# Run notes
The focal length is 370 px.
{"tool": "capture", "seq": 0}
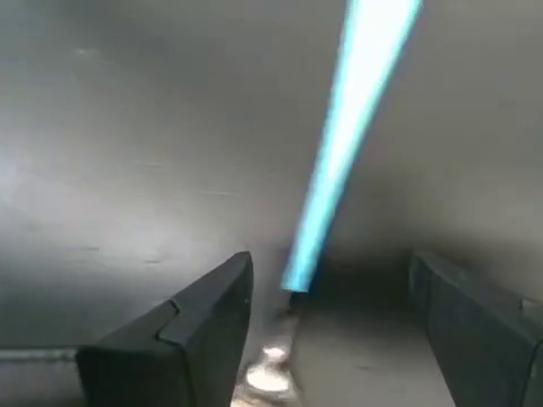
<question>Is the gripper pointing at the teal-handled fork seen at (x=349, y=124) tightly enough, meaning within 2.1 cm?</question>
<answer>No</answer>
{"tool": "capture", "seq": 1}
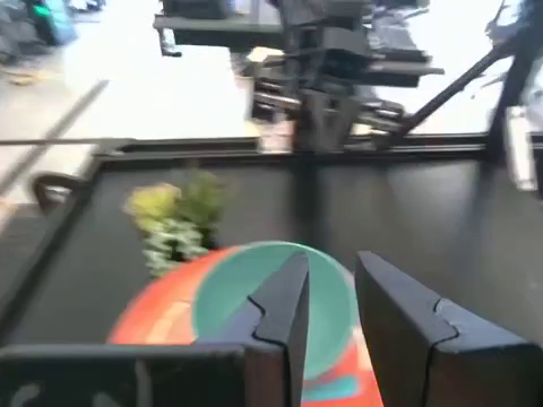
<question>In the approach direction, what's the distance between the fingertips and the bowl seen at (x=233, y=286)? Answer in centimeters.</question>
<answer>22.2</answer>
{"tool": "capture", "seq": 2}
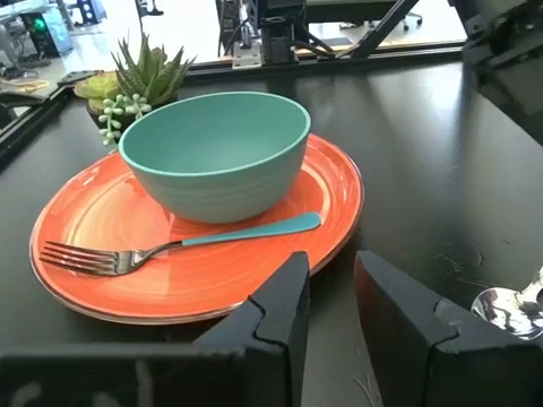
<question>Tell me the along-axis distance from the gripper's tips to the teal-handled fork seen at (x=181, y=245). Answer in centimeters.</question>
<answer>15.8</answer>
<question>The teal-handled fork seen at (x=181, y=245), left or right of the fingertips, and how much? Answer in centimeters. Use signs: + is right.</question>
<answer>-10.3</answer>
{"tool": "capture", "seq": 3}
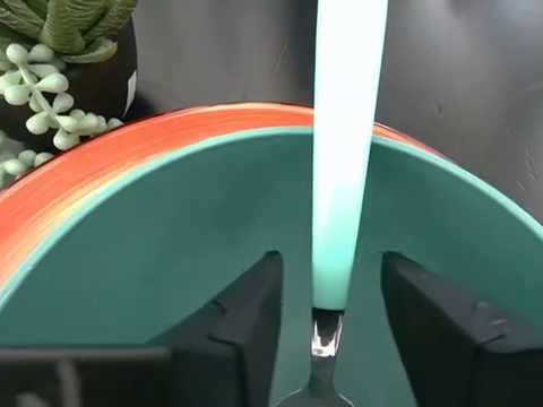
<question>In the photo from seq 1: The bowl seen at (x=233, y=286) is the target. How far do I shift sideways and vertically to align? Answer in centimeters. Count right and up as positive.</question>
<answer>-7.9, -14.6</answer>
